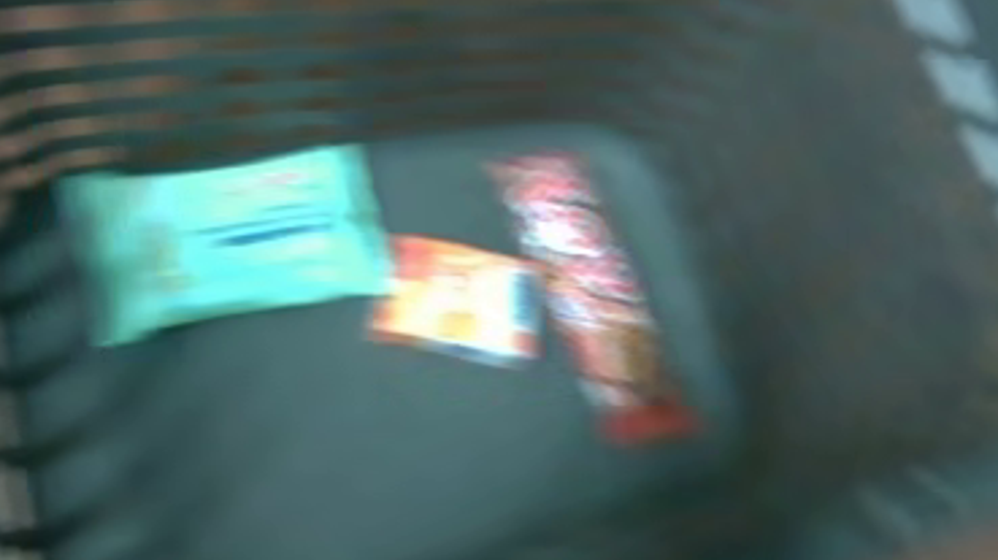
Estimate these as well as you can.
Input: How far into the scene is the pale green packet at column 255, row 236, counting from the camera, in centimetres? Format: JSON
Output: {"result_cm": 43.0}
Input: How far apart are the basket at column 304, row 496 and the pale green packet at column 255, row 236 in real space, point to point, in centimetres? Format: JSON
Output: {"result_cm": 12.9}
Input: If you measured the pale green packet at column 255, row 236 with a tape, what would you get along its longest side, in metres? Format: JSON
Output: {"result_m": 0.140}
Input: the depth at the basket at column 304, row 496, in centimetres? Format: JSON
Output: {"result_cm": 41.5}
